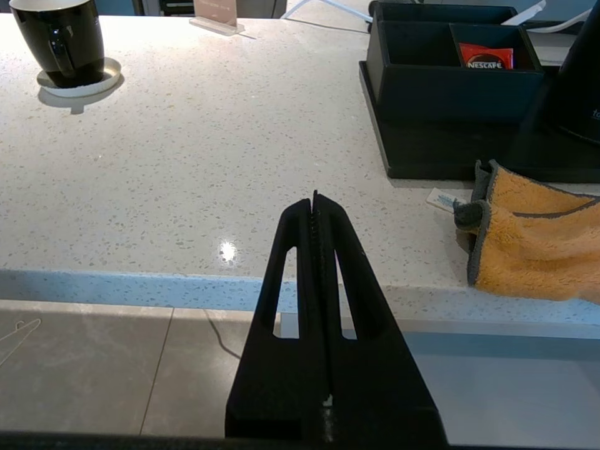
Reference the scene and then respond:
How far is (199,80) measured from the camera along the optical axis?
494 mm

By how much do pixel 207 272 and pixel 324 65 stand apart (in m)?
0.355

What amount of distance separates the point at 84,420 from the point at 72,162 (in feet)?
3.063

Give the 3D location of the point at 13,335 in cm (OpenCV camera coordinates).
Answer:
(-86.9, 33.5, 117.1)

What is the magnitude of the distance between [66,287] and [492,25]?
1.702 ft

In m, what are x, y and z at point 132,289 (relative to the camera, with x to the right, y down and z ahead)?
(-0.128, 0.049, 0.301)

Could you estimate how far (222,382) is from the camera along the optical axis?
44.01 inches

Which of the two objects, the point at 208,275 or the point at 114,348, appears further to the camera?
the point at 114,348

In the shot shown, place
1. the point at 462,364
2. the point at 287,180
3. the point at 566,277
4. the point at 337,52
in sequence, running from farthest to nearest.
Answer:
the point at 462,364
the point at 337,52
the point at 287,180
the point at 566,277

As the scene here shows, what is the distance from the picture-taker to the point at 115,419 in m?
1.032

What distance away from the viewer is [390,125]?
436 mm

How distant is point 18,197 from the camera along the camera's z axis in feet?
1.117

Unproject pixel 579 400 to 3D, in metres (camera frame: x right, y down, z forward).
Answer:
(0.433, 0.273, 0.642)

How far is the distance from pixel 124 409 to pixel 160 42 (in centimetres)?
93.4

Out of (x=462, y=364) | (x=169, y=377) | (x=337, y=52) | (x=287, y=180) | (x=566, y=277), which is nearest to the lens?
(x=566, y=277)

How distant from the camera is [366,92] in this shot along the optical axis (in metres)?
0.468

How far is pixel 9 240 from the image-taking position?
30.6 cm

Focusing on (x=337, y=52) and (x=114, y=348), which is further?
(x=114, y=348)

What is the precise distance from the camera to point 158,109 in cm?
44.8

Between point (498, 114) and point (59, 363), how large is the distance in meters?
1.245

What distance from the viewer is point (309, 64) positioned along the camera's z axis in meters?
0.534

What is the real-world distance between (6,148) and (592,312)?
0.534 metres
